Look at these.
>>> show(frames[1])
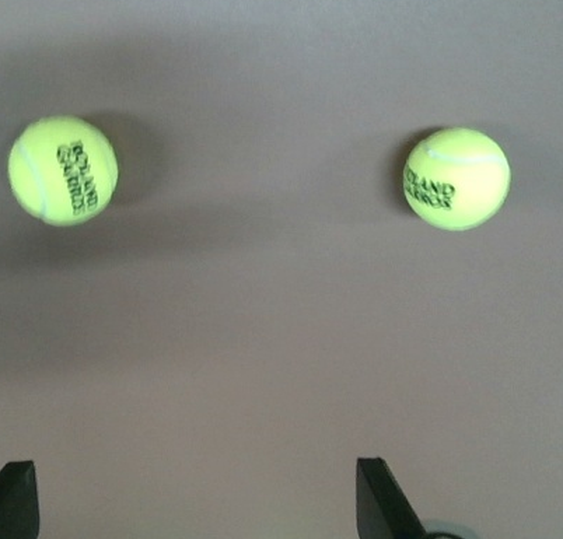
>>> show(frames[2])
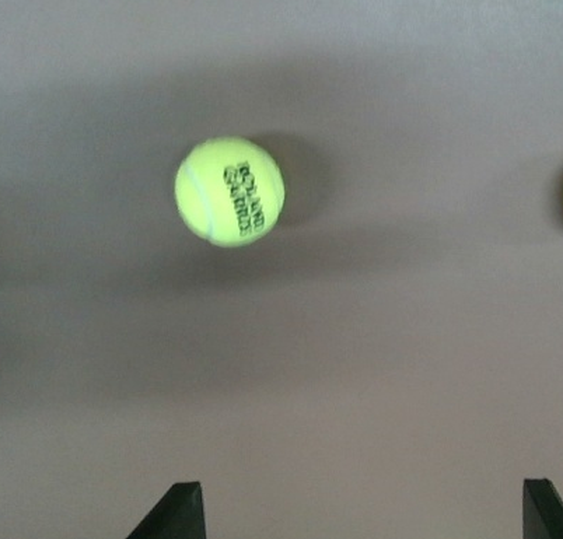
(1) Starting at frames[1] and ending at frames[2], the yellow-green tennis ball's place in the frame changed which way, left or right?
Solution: right
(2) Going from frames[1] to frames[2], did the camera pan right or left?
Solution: left
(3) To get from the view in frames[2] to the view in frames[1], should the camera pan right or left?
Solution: right
